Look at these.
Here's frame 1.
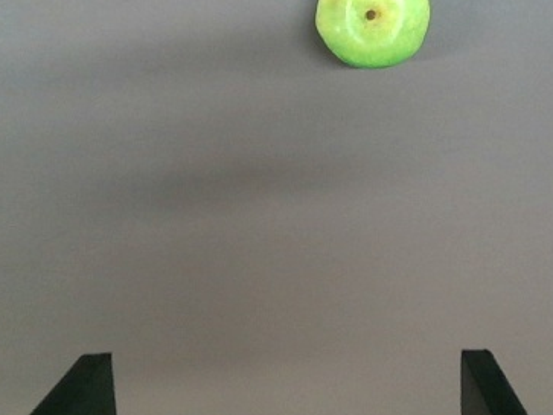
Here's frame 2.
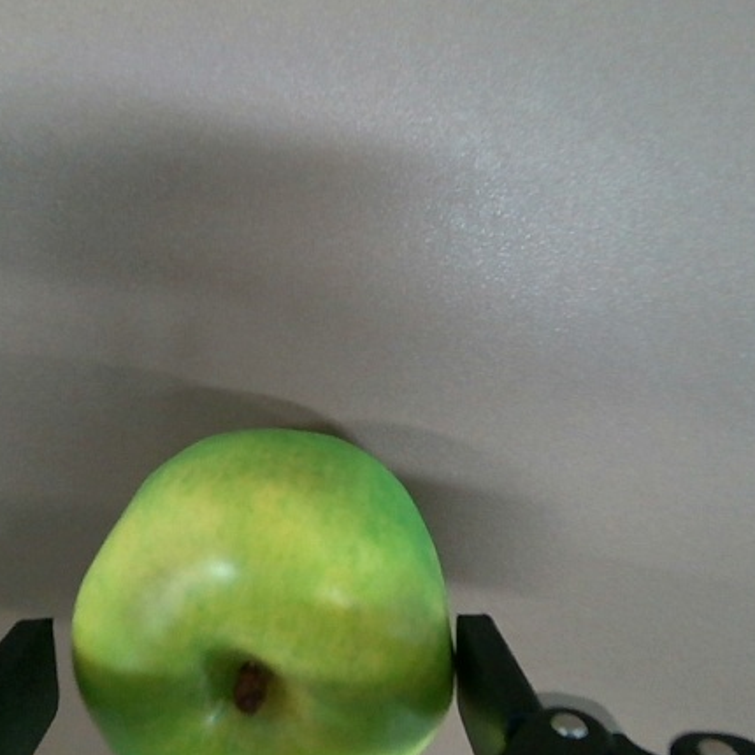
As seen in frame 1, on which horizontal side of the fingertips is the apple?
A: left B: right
B
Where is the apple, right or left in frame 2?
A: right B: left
B
